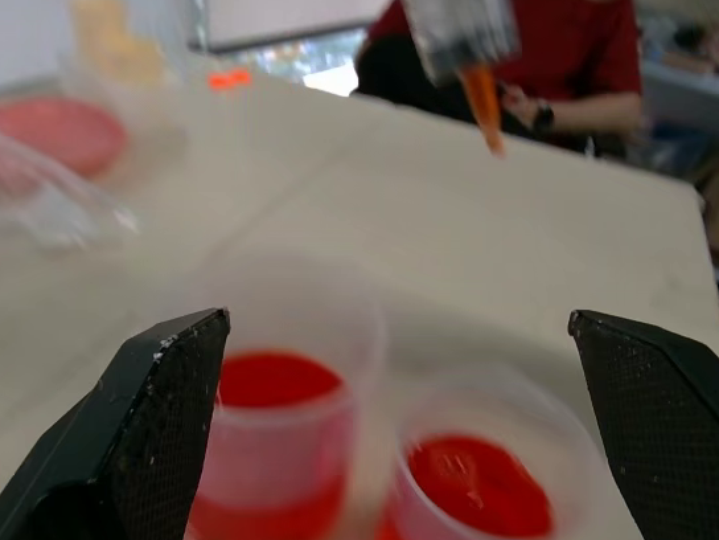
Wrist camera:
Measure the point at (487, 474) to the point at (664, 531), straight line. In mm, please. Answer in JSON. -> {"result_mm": 145}
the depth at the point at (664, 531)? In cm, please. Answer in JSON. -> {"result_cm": 7.1}
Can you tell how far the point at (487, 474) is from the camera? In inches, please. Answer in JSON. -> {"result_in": 8.2}
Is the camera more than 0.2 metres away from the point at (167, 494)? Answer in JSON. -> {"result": false}
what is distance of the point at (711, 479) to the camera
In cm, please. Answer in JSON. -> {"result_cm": 6.3}
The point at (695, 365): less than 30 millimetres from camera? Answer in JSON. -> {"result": false}
